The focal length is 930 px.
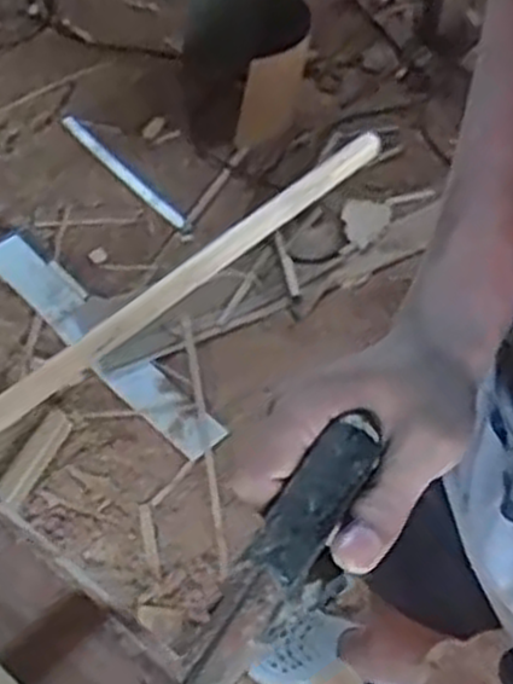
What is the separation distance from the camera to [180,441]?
1.640 meters

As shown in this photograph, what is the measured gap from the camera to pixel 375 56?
96.55 inches

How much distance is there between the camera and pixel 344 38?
2.476m

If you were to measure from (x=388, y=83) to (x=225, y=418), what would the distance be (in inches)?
44.09

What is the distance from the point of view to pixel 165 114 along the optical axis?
216.2cm

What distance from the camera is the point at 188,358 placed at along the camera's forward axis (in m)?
1.752

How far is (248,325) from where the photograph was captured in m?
1.834

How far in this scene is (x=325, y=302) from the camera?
1.892 metres

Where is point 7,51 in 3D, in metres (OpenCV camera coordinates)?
(-0.605, -0.700, 2.293)

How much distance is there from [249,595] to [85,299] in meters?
1.506

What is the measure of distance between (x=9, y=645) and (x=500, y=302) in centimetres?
37.3

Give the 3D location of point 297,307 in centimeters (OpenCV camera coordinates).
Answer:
(7.9, -6.6, 186.9)

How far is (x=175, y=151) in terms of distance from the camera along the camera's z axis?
2094 millimetres

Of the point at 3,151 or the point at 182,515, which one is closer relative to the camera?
the point at 182,515

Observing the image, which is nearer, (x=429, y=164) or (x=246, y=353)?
(x=246, y=353)

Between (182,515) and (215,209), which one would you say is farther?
(215,209)

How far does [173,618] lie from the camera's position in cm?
145.0

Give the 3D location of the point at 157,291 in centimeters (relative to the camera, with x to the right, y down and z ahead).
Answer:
(-7.2, -3.6, 67.3)

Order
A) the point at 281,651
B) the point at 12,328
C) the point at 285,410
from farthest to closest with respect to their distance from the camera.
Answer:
the point at 12,328, the point at 281,651, the point at 285,410

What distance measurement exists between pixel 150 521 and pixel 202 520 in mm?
88

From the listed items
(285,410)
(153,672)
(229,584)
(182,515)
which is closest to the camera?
(229,584)

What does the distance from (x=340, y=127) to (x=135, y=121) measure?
0.483 meters

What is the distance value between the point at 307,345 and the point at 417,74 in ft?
3.011
